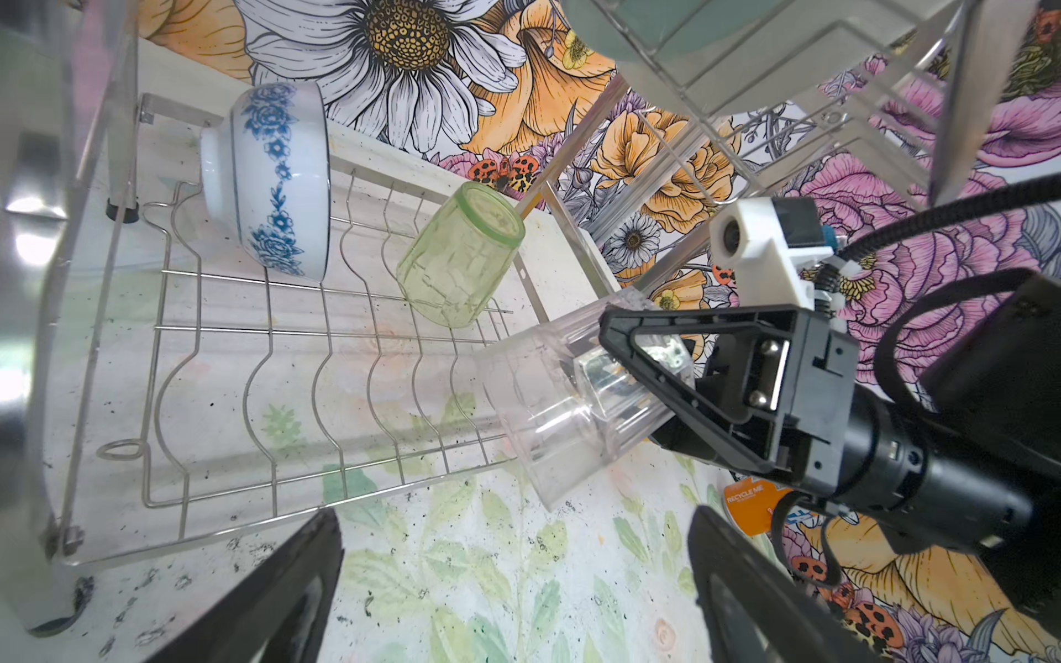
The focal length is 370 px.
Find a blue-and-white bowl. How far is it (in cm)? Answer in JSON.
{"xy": [263, 155], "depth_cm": 19.1}
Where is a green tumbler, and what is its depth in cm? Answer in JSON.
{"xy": [455, 263], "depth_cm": 28.1}
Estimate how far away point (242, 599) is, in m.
0.065
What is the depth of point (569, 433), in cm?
17.7
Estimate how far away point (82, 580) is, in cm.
16.5
